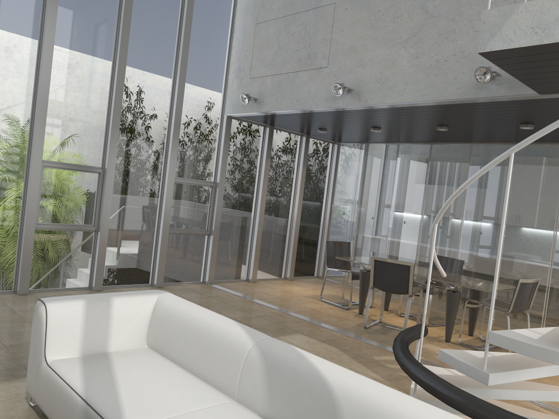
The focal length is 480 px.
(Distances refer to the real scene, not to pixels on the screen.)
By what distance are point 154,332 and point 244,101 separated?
14.5ft

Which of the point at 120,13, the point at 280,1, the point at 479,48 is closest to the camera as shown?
the point at 479,48

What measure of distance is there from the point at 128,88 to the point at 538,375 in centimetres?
583

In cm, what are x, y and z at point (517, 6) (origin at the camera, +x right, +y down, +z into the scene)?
(160, -136, 325)

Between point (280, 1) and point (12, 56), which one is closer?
point (12, 56)

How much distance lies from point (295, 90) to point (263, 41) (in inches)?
43.3

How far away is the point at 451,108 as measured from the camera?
527 centimetres

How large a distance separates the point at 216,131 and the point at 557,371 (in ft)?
19.6

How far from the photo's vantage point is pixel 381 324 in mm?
6393

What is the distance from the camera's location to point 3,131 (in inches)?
219

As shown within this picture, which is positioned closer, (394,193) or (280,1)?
(280,1)

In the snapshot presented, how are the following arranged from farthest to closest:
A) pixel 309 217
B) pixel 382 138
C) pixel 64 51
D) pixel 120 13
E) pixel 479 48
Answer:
pixel 309 217
pixel 382 138
pixel 120 13
pixel 64 51
pixel 479 48

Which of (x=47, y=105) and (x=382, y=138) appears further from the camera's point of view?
(x=382, y=138)

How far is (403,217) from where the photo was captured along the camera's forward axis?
27.4 ft

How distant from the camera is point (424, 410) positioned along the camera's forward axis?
2020mm

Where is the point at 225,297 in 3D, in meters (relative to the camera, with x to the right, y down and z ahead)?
(-0.77, 1.25, 6.93)

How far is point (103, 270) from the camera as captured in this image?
644 cm

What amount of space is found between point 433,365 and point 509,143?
12.6ft

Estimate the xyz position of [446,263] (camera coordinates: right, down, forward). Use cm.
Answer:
(246, 80, 711)

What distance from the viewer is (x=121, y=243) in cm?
670

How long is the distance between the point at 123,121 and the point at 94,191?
102 cm

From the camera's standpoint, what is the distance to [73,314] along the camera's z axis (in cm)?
309

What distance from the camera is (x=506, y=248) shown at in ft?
23.1
